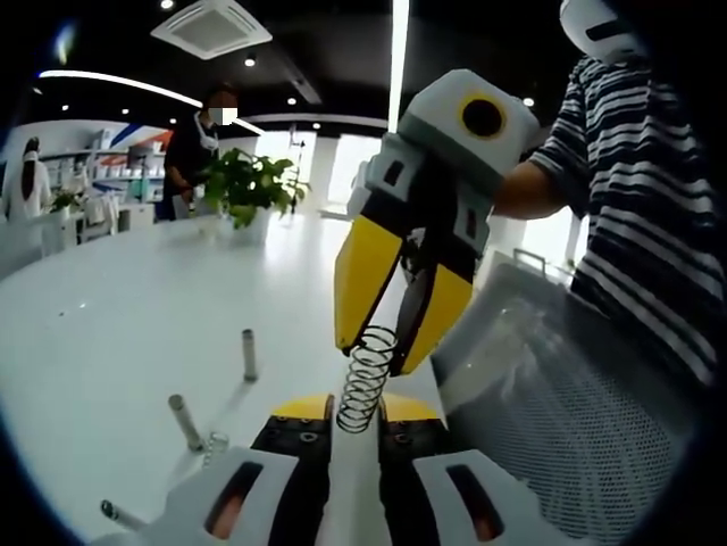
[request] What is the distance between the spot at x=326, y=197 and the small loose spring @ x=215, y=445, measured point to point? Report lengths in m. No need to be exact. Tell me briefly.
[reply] It's about 4.86m.
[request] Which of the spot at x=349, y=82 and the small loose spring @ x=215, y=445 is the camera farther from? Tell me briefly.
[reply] Probably the spot at x=349, y=82.
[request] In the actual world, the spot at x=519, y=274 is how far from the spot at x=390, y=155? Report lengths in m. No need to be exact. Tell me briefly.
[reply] It's about 0.24m.
